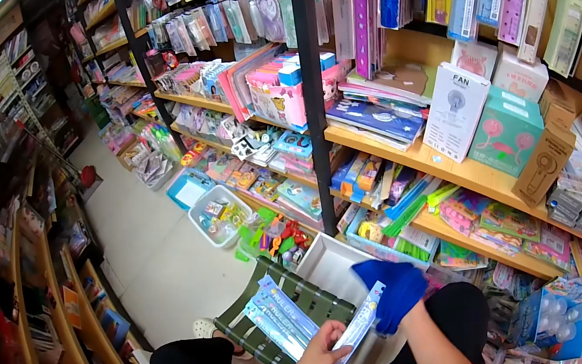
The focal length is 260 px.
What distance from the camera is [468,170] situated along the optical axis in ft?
1.442

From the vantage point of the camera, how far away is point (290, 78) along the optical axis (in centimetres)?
51.2

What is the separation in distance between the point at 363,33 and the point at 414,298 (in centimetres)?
51.3

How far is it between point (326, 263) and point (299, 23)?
0.855m

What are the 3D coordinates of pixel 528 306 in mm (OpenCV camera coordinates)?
(674, 358, 450)

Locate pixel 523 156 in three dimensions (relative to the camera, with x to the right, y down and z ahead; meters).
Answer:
(0.451, -0.060, 0.359)

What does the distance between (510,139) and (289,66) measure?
0.478 m

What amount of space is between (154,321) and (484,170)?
136.9 cm

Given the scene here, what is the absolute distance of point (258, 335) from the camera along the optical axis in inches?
22.52

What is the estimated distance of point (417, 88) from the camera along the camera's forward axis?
48.4 centimetres

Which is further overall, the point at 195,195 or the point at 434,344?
the point at 195,195

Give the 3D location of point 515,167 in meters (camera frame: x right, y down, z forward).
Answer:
(0.457, -0.040, 0.388)

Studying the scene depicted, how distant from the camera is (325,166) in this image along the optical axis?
688 mm

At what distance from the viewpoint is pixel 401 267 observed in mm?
461

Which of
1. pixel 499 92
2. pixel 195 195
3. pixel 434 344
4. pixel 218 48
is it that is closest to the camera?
pixel 434 344

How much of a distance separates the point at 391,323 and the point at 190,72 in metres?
1.005

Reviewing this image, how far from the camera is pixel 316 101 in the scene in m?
0.540

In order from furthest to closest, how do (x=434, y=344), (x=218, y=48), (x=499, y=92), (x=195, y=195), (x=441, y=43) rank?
(x=195, y=195) → (x=218, y=48) → (x=441, y=43) → (x=499, y=92) → (x=434, y=344)

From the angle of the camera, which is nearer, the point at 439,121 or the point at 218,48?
the point at 439,121

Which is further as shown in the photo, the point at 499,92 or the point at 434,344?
the point at 499,92

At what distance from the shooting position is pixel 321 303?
0.586 metres

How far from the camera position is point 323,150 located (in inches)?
25.53

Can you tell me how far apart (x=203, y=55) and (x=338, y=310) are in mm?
1216
